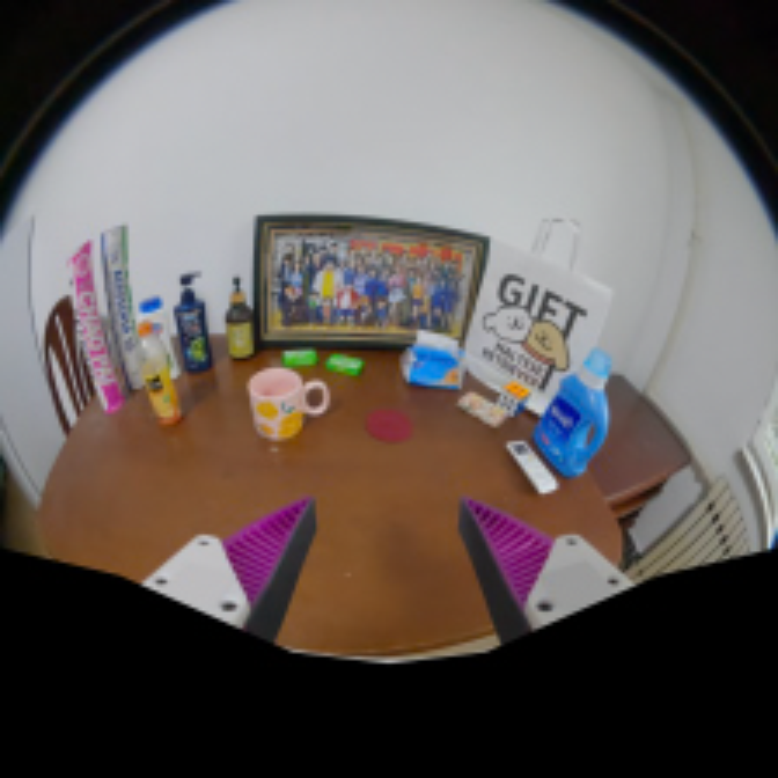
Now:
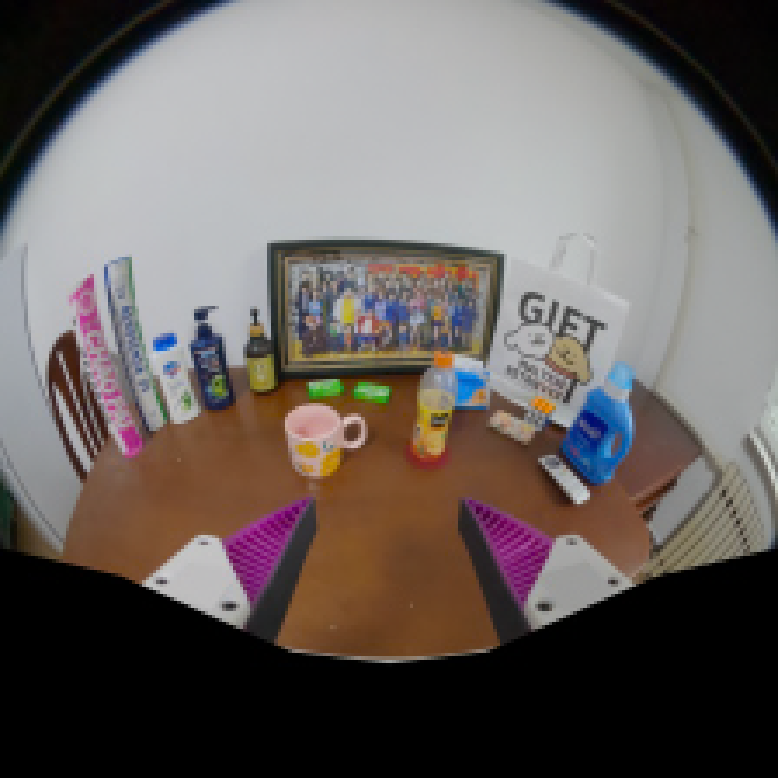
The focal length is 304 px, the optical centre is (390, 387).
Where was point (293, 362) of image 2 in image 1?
[272, 332]
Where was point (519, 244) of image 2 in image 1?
[504, 228]
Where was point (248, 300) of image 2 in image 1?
[232, 269]
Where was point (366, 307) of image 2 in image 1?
[346, 281]
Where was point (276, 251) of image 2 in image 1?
[262, 224]
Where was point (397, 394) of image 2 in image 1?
[369, 367]
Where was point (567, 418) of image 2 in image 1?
[541, 405]
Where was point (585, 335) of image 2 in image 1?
[564, 321]
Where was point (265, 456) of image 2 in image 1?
[232, 417]
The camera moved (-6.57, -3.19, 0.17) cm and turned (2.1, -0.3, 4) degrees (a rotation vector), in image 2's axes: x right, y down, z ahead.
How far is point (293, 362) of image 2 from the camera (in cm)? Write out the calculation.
In image 1: (272, 332)
Lens distortion: too large to triangulate
Estimated depth ≈ 76.4 cm
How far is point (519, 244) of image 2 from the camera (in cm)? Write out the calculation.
In image 1: (504, 228)
Lens distortion: too large to triangulate
Estimated depth ≈ 76.8 cm
